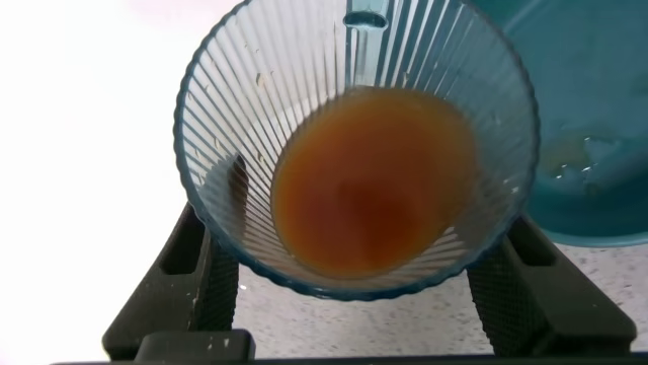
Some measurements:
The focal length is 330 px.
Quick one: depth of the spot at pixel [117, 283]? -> The camera is 45.7 cm from the spot at pixel [117, 283].
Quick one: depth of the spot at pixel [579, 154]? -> The camera is 23.2 cm from the spot at pixel [579, 154].
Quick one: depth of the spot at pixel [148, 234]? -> The camera is 43.9 cm from the spot at pixel [148, 234].
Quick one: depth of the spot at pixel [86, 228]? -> The camera is 45.2 cm from the spot at pixel [86, 228].
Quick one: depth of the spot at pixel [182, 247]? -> The camera is 8.6 cm from the spot at pixel [182, 247].
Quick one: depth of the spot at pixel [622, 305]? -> The camera is 21.0 cm from the spot at pixel [622, 305].
